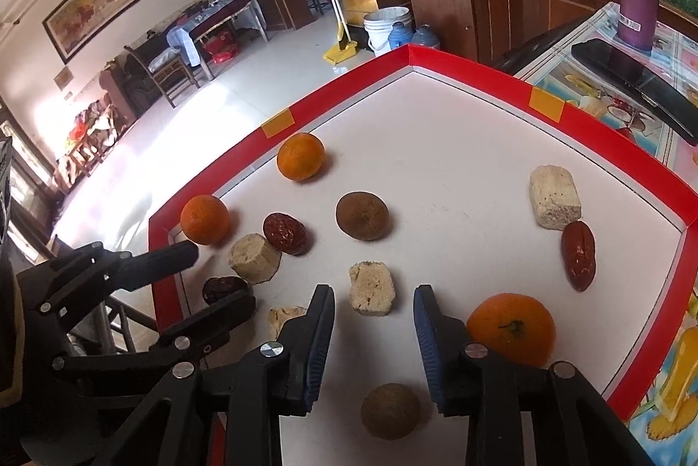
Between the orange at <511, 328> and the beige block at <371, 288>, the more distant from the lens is the beige block.
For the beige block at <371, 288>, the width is 2.0 cm.
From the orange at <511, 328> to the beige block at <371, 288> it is 6.1 cm.
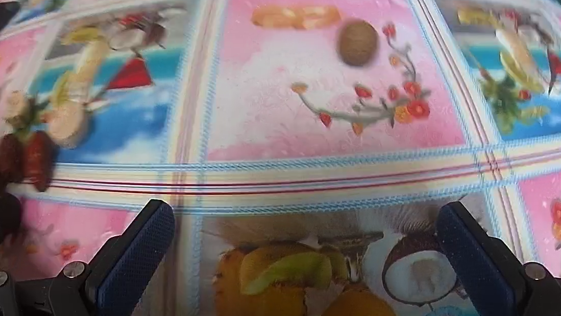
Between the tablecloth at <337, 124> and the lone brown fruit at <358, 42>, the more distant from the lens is the lone brown fruit.
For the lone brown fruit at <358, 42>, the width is 2.5 cm.
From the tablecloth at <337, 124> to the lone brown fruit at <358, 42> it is 5.9 cm.
